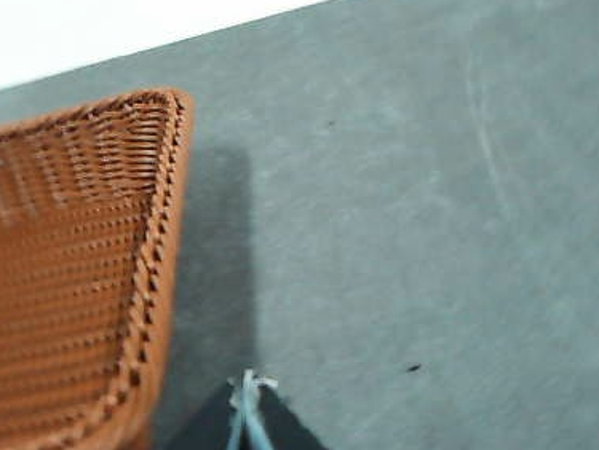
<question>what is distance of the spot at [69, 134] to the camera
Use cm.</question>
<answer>42.3 centimetres</answer>
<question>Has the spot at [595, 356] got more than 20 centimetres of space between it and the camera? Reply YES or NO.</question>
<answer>YES</answer>
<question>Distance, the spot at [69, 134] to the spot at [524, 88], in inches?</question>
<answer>11.1 inches</answer>
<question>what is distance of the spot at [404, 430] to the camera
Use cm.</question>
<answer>26.4 centimetres</answer>
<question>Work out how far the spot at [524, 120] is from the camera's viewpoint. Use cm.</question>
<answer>43.2 centimetres</answer>
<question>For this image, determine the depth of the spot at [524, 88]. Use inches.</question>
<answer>18.3 inches</answer>
